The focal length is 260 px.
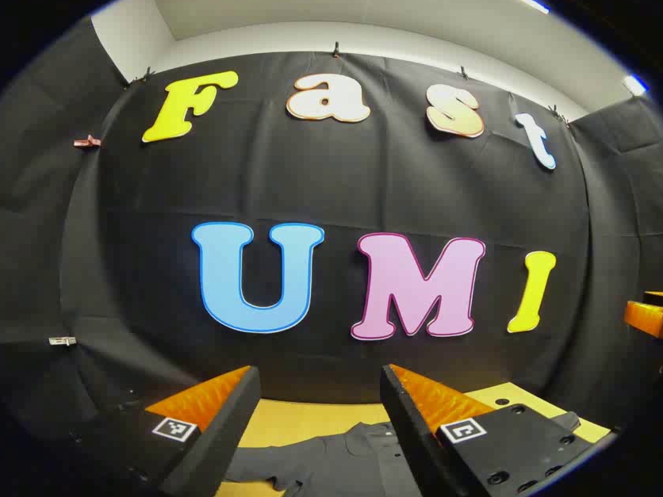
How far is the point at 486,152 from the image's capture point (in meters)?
0.620

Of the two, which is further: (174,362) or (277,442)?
(174,362)

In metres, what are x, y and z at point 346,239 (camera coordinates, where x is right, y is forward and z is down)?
(0.035, 0.601, -0.024)

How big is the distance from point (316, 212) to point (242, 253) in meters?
0.211

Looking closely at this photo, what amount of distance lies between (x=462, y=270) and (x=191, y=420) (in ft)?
2.200

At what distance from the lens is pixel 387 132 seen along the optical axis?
0.619 meters

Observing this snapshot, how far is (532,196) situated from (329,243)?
693 millimetres

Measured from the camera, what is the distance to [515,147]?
636 millimetres

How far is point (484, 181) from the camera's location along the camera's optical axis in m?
0.618

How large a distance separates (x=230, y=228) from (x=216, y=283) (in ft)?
0.527

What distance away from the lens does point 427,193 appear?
0.611m

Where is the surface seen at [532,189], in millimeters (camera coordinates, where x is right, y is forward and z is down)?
(670, 627, -227)

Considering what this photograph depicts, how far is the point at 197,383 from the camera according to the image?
0.647m

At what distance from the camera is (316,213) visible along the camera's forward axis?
1.959 ft

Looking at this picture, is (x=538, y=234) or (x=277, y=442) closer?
(x=277, y=442)

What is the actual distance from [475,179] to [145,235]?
94.4 centimetres

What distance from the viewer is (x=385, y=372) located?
0.132 m

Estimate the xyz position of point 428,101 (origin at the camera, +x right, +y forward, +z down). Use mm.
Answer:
(309, 631, -525)

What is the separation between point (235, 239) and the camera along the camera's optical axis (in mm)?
583

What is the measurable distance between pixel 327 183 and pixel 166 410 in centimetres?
59.6

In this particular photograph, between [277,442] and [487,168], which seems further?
[487,168]
